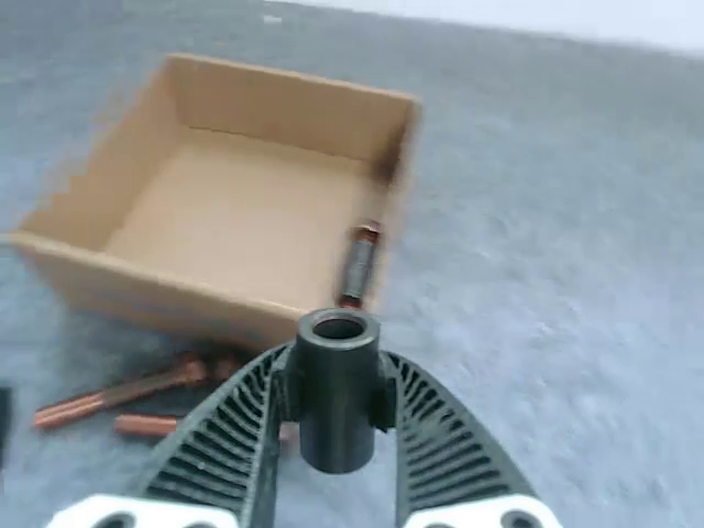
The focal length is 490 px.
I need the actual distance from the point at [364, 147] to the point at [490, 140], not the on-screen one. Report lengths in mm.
That's roughly 87 mm.

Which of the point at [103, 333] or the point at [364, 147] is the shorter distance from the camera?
The point at [103, 333] is closer to the camera.

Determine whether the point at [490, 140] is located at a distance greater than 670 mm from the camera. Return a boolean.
false

